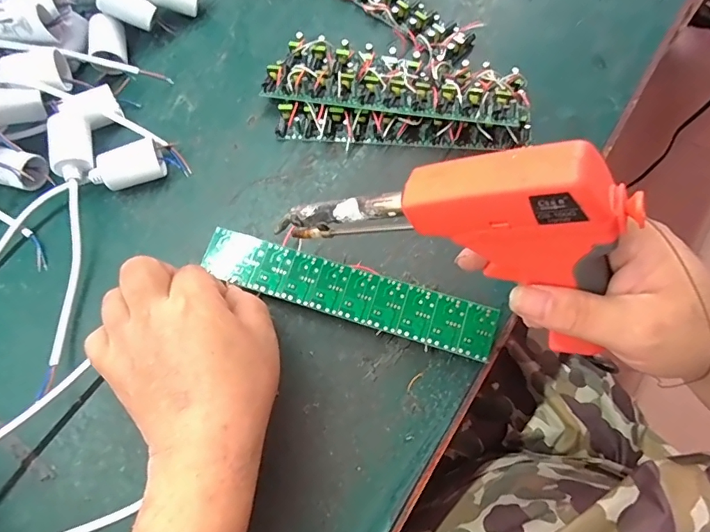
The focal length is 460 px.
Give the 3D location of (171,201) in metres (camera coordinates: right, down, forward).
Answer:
(-0.145, -0.051, 0.363)

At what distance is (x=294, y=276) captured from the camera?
12.55 inches

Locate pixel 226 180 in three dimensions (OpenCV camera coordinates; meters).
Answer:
(-0.103, -0.068, 0.367)

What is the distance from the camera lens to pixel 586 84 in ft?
1.28

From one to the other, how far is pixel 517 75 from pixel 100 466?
41.8 cm

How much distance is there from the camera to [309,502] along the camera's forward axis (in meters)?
0.29

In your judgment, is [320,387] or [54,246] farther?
[54,246]

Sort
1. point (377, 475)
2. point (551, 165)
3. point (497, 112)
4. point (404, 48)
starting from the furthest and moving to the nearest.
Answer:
point (404, 48)
point (497, 112)
point (377, 475)
point (551, 165)

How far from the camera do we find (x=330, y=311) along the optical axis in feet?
1.02

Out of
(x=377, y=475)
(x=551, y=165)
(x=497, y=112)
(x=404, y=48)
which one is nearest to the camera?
(x=551, y=165)

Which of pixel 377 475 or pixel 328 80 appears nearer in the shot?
pixel 377 475

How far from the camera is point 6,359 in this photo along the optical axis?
0.32 m

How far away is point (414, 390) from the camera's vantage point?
30.7cm

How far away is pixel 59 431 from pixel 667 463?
0.38 metres

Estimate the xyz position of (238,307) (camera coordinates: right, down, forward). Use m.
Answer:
(-0.072, 0.025, 0.283)

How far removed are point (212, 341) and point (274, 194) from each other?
15.4 centimetres

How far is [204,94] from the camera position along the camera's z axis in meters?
0.39

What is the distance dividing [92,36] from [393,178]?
0.924ft

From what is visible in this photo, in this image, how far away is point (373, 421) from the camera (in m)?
0.30

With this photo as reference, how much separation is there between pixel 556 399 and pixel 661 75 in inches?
48.53

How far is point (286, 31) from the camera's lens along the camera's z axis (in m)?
0.41

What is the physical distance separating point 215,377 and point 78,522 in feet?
0.49
